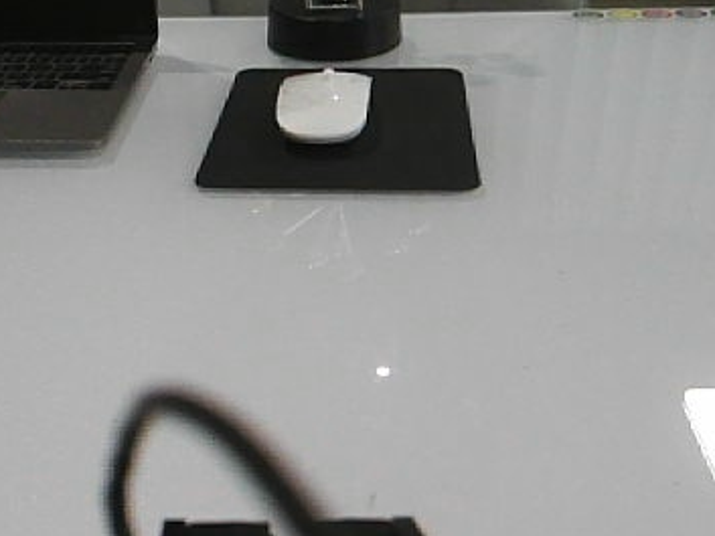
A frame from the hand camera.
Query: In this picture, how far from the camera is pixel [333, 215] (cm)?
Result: 54.3
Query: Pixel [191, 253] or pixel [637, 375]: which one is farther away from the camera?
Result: pixel [191, 253]
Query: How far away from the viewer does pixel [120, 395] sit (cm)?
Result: 39.8
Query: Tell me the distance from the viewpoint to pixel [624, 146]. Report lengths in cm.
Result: 62.6
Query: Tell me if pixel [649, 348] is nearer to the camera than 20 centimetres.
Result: Nope.
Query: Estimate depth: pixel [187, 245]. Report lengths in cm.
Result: 51.2
